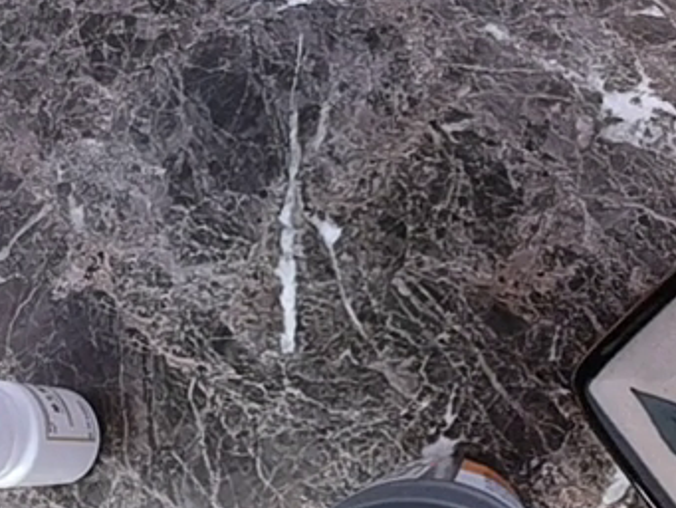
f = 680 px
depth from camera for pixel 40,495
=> 223 millimeters
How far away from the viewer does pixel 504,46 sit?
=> 228 millimeters
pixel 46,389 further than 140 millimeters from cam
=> yes
